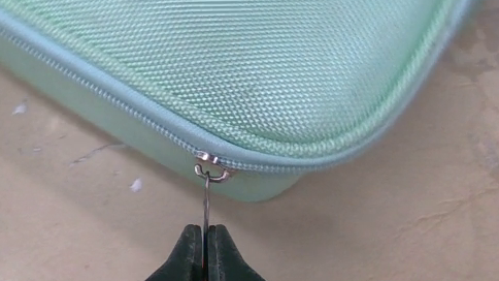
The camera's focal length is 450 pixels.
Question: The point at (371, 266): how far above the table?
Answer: 0.0 in.

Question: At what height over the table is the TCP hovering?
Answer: 2.9 in.

